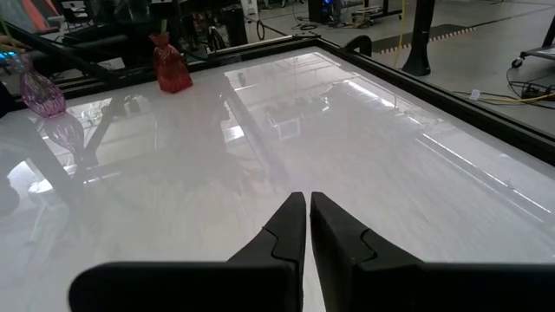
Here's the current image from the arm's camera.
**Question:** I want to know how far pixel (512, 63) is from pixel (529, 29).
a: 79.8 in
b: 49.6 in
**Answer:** b: 49.6 in

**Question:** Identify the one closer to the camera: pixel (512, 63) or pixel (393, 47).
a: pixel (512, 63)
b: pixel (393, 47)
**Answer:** a: pixel (512, 63)

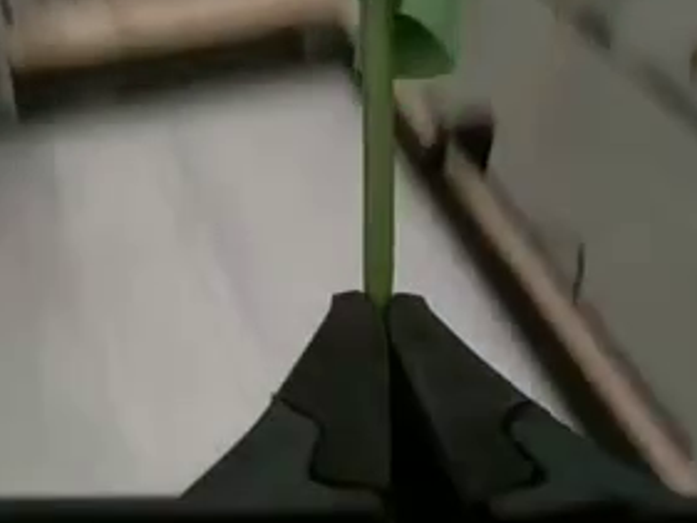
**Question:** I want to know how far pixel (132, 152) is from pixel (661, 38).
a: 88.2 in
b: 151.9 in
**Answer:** a: 88.2 in

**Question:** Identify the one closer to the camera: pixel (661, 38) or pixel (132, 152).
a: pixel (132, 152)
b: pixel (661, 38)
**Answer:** a: pixel (132, 152)

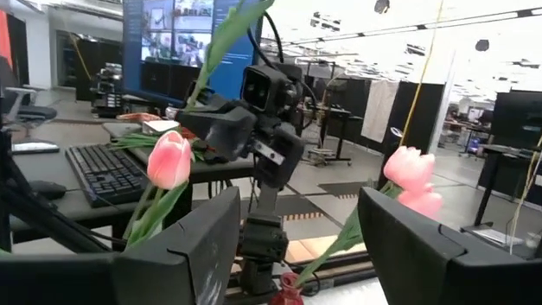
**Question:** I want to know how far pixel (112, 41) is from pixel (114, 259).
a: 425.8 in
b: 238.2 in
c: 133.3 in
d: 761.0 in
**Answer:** b: 238.2 in

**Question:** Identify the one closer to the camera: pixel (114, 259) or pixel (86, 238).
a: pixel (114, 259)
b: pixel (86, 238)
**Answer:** a: pixel (114, 259)

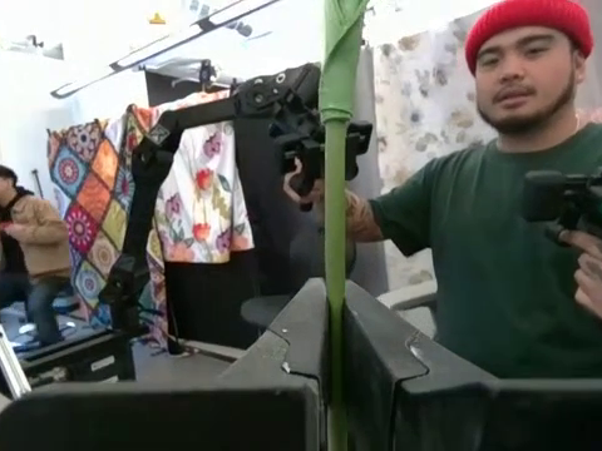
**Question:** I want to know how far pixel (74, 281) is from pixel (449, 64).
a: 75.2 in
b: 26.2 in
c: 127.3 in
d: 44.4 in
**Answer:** c: 127.3 in

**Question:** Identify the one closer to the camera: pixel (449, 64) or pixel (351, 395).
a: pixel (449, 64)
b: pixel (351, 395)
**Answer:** b: pixel (351, 395)

